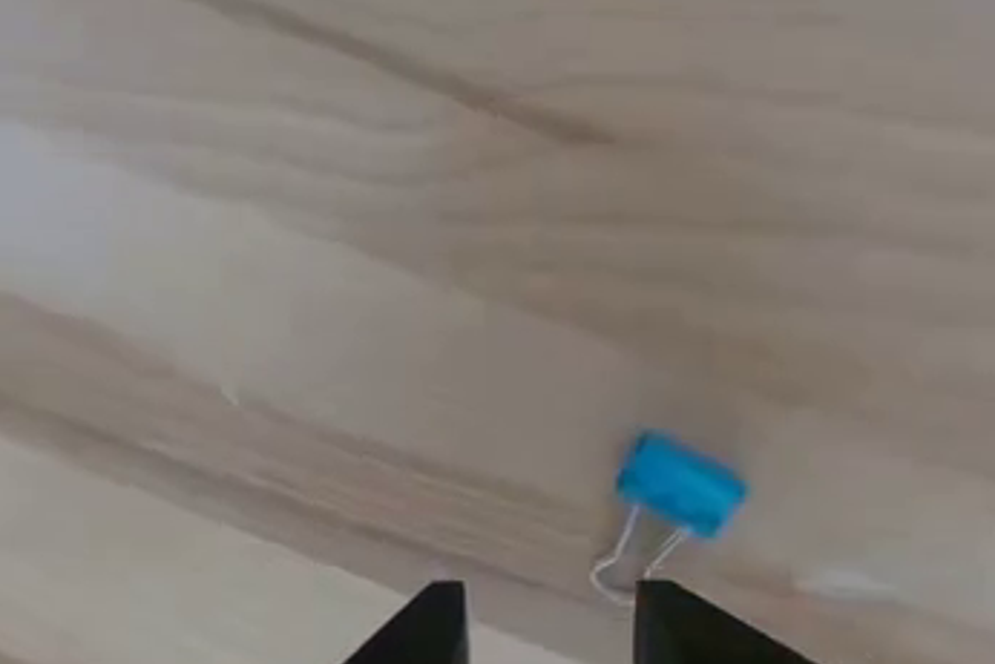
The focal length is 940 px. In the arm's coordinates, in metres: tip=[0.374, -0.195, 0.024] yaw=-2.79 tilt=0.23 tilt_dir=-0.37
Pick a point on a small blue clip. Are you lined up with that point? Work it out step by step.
Small blue clip: at (682, 484)
Going straight down, the gripper lands at: (556, 569)
Gap right in the image: about 0.015 m
Gap up in the image: about 0.013 m
Image right, in the arm's axes = (cos(yaw), sin(yaw)) = (cos(-2.79), sin(-2.79)) = (-0.939, -0.344)
Image up, in the arm's axes = (-sin(yaw), cos(yaw)) = (0.344, -0.939)
Move = gap right * image right + gap up * image up = 0.015 * (-0.939, -0.344) + 0.013 * (0.344, -0.939) = (-0.010, -0.017) m
New position = tip + move = (0.374, -0.195) + (-0.010, -0.017) = (0.364, -0.212) m
Length of the move = sqrt((-0.010)^2 + (-0.017)^2) = 0.01972 m
Lined up (within 0.02 m)? 0.01972 < 0.02, so yes
